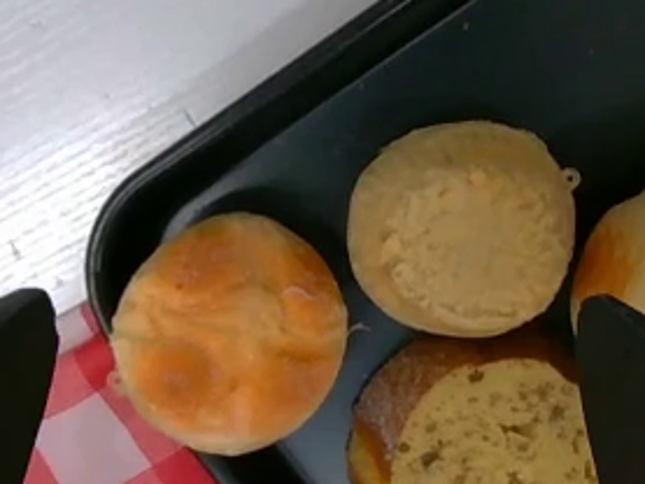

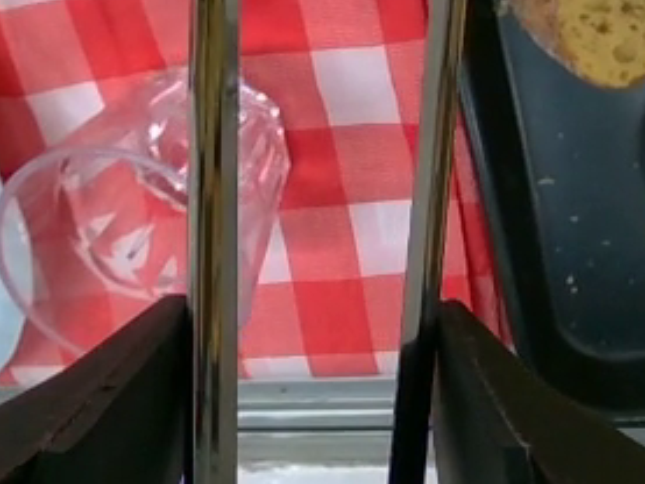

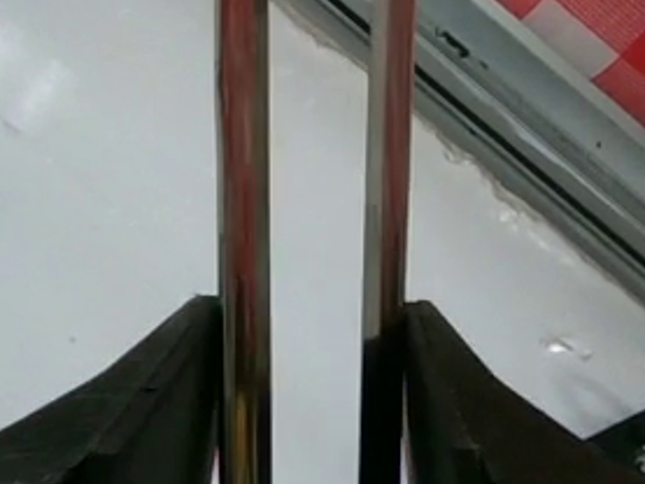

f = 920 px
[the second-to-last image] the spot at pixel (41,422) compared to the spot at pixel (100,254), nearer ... The spot at pixel (41,422)
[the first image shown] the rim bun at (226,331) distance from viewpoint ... 24.8 centimetres
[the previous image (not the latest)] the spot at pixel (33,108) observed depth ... 35.4 centimetres
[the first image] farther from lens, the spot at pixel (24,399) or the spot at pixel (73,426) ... The spot at pixel (73,426)
